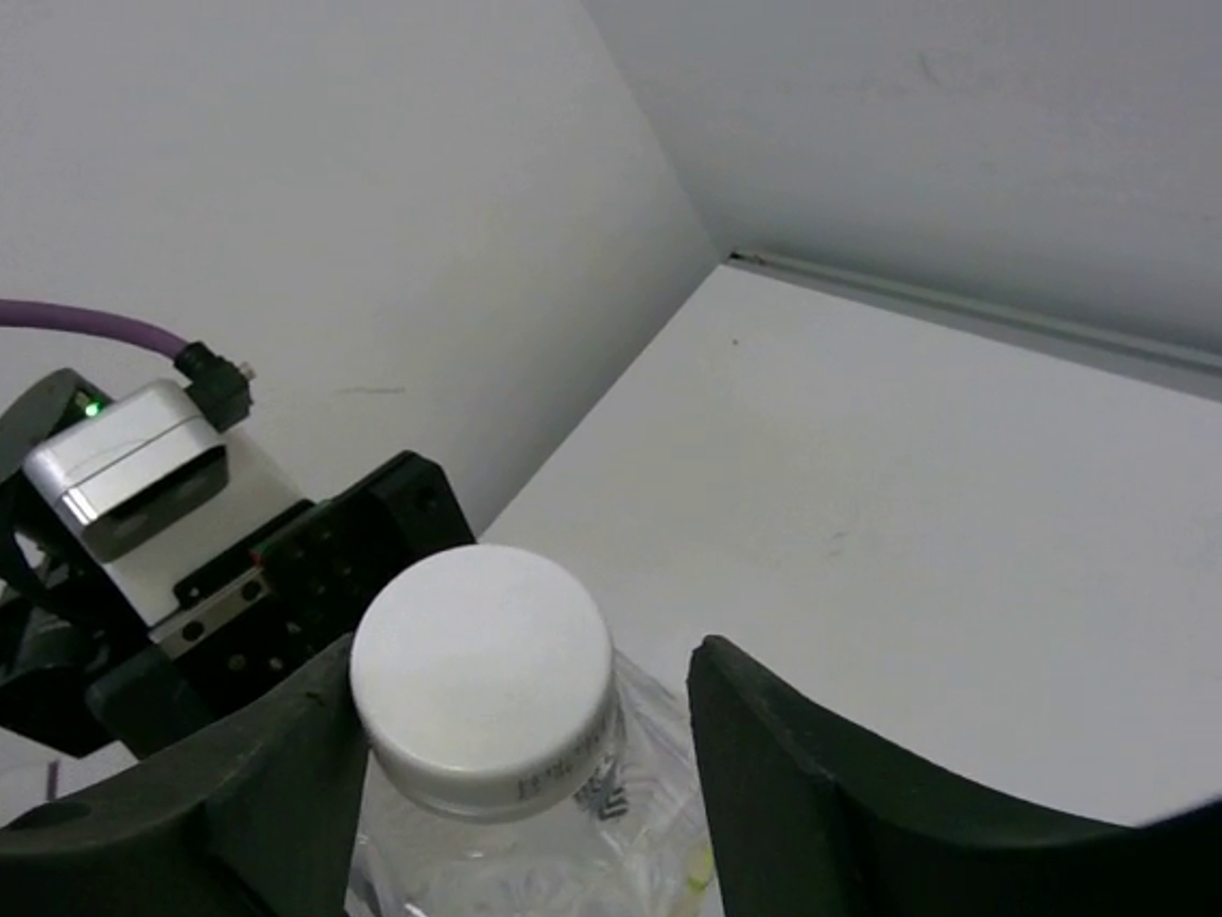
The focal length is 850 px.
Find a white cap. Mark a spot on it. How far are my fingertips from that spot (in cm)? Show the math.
Where the fingertips would meet: at (533, 650), depth ≈ 14.9 cm
White cap: at (482, 689), depth ≈ 12.5 cm
Forward = object depth - fingertip depth = 12.5 - 14.9 = -2.4 cm
Right of the fingertips ≈ -0.7 cm
Down from the fingertips ≈ 0.3 cm
Distance = √(forward² + right² + down²) = √((-2.4)² + (-0.7)² + 0.3²) = 2.5 cm
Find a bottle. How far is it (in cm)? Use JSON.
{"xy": [530, 866], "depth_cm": 16.1}
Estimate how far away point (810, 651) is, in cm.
65.7
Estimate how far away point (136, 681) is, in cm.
22.6
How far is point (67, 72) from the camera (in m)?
0.66
